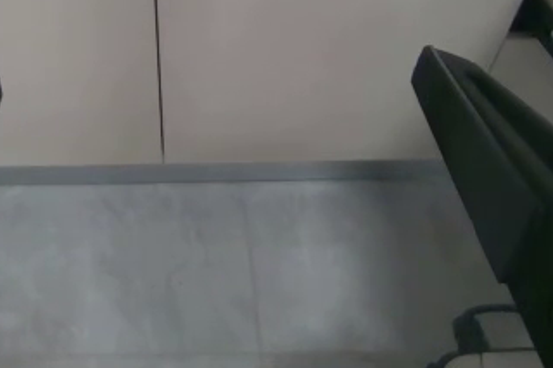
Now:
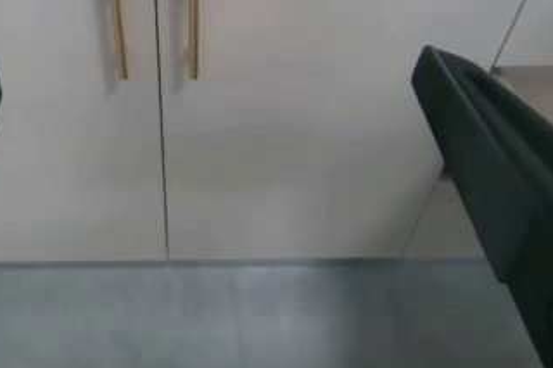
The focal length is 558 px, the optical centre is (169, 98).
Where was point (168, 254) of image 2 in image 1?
[164, 158]
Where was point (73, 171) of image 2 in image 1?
[39, 20]
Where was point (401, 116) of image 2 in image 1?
out of view
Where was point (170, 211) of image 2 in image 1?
[165, 86]
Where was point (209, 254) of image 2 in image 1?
[215, 156]
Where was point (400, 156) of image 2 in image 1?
out of view
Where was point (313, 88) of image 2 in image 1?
out of view
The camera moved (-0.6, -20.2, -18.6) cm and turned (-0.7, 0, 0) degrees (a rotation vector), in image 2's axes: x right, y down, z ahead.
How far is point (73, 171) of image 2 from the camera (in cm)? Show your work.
In image 1: (39, 20)
Lens distortion: small
Corrected for the turn = (39, 20) rotated by (0.7, 0, 0) degrees = (39, 13)
Shift in y = 13 − 171 = -158 px
Pixels from centre = 13 − 98 = -85 px
Depth = (focal length × move down − pixels from centre × move ahead) ÷ shift = (558 × (-20.2) − (-85) × (-18.6)) ÷ (-158) = (-11271.6 − 1581) ÷ (-158) = -12852.6 ÷ (-158) = 81.3 cm
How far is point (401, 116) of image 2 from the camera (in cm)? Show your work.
In image 1: out of view, so can't triangulate
Depth ≈ 73.8 cm
